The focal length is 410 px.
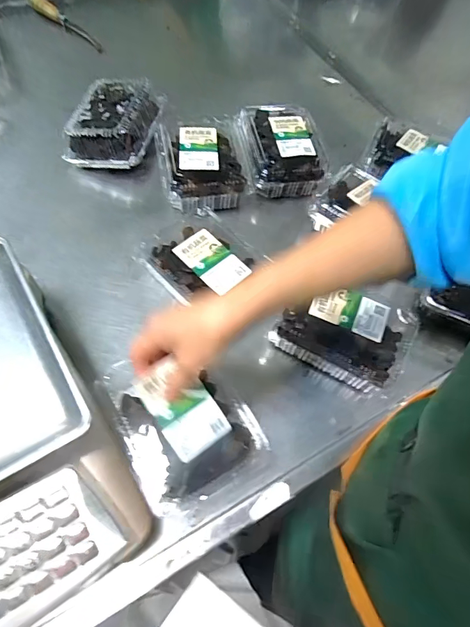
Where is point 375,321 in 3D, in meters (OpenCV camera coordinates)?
(0.173, 0.010, 0.510)

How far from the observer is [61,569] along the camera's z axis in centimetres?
36.0

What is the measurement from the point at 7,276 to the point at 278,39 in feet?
3.65

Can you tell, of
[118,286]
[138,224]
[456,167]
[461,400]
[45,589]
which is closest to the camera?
[461,400]

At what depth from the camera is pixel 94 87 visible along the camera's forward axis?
2.265ft

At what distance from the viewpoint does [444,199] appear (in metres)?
0.29

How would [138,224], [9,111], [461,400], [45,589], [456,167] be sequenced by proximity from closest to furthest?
[461,400]
[456,167]
[45,589]
[138,224]
[9,111]

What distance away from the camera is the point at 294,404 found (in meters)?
0.51

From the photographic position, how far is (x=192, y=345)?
0.35m

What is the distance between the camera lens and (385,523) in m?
0.34

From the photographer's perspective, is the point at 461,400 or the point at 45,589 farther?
the point at 45,589

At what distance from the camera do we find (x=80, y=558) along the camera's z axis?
1.200 ft

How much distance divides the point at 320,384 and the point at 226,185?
0.32 meters

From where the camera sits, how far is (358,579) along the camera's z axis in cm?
36.3

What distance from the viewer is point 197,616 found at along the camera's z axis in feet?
0.67

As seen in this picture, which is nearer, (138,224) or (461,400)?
(461,400)

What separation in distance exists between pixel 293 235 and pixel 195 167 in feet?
0.59

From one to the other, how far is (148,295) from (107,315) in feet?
0.20

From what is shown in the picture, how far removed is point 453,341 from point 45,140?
0.72m

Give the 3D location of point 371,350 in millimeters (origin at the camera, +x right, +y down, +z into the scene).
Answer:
(174, 47, 529)

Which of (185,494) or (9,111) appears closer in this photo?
(185,494)

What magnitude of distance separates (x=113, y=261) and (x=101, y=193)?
13.5 cm

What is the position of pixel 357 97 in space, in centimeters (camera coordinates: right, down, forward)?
(25.4, -44.6, 86.4)
